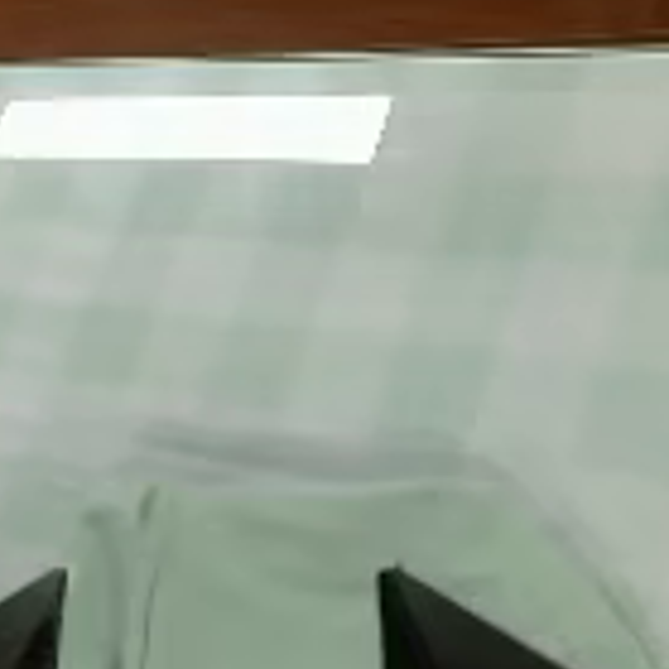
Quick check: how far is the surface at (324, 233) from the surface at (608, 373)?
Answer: ~13.4cm
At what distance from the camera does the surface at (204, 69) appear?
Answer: ~53.4cm
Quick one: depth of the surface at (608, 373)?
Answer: ~39.1cm
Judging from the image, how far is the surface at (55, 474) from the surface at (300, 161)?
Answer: ~17.2cm
